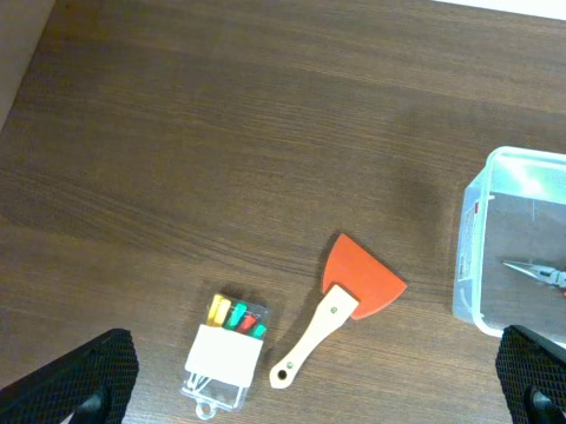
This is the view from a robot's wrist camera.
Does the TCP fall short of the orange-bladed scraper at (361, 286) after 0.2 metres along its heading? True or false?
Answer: True.
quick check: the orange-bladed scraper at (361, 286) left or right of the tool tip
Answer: Right.
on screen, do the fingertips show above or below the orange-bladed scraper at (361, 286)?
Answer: Below.
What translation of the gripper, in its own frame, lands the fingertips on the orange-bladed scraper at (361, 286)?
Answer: 0.048 metres right, 0.198 metres down, 0.287 metres forward.
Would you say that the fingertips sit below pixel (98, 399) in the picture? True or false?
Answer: False.
